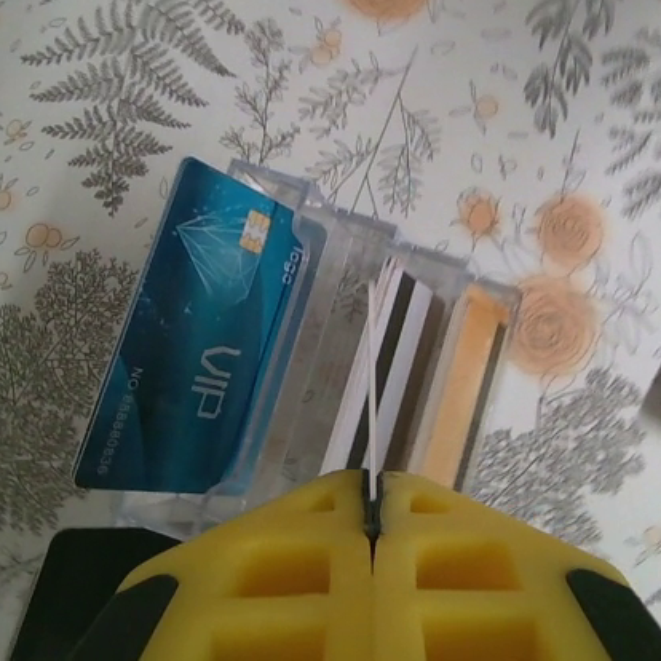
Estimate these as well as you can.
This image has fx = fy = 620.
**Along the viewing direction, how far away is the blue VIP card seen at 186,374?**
165 millimetres.

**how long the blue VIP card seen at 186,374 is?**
84 millimetres.

